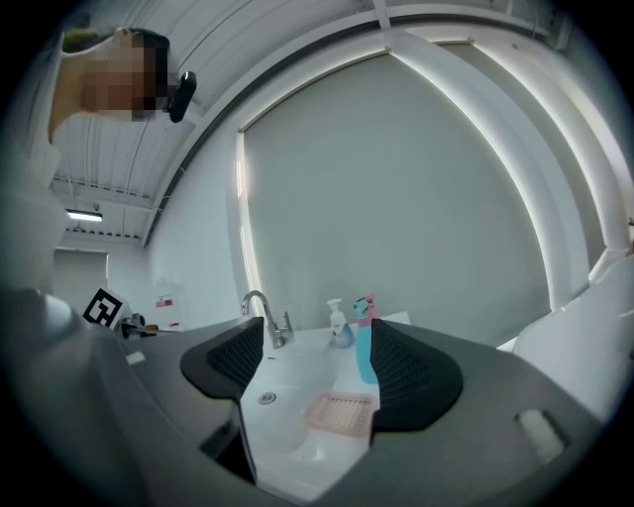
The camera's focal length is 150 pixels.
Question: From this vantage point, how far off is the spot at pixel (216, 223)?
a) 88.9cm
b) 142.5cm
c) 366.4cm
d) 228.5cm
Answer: a) 88.9cm

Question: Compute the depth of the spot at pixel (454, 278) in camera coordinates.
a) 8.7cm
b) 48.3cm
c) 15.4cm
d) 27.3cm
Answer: b) 48.3cm

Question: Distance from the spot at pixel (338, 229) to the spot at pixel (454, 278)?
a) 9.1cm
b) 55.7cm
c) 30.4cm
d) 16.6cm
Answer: b) 55.7cm

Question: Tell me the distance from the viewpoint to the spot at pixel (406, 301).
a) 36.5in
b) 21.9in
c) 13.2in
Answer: b) 21.9in

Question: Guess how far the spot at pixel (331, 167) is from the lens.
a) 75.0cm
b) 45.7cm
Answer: a) 75.0cm

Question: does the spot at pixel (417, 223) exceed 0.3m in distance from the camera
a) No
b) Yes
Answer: b) Yes

